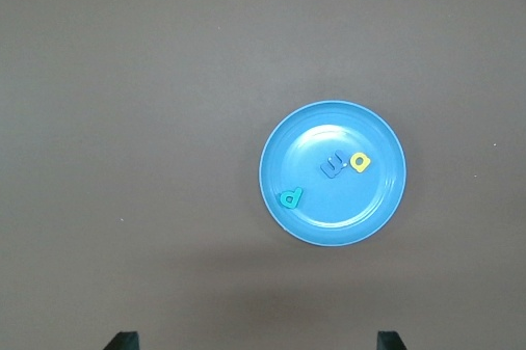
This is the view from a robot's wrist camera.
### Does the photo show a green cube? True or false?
false

